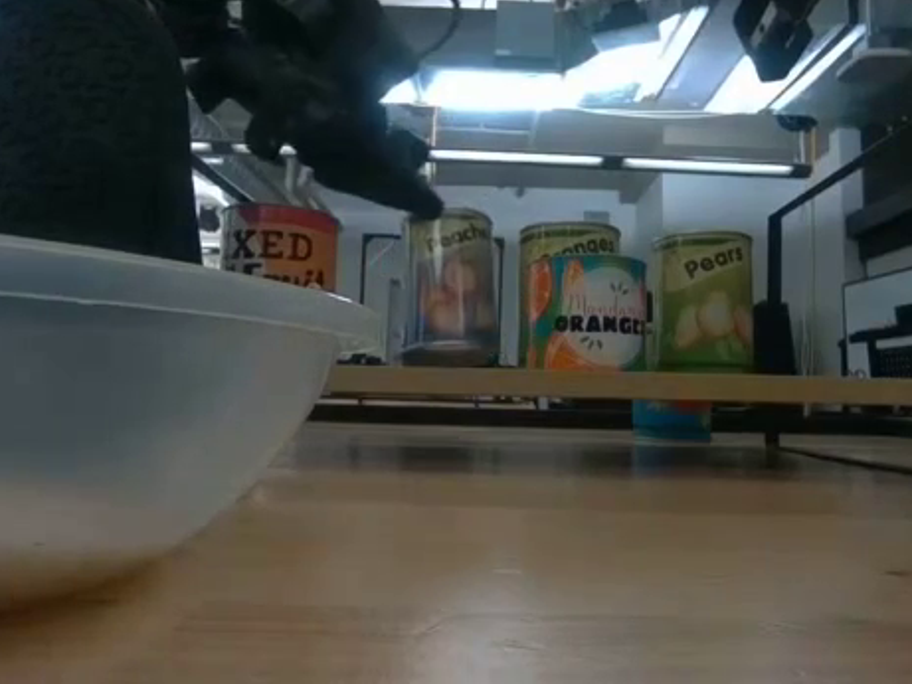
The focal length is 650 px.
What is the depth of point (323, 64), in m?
0.443
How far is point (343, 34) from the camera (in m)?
0.436
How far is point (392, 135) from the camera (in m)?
0.461
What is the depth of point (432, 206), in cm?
44.0
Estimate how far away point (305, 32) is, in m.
0.480
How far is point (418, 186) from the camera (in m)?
0.438
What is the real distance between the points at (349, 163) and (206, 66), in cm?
13.9
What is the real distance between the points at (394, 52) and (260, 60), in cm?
9.9
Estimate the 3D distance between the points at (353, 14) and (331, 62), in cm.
8.0
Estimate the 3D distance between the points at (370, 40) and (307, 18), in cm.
8.1
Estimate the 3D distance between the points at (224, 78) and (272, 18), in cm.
6.4
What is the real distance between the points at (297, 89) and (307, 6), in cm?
15.1
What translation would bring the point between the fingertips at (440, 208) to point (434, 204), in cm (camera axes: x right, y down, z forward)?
-0.4, -0.2, -0.4
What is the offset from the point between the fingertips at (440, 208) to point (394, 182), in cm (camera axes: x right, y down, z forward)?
-3.1, -1.7, -0.5
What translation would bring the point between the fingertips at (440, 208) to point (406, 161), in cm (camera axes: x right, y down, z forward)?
-2.5, -3.6, 1.2
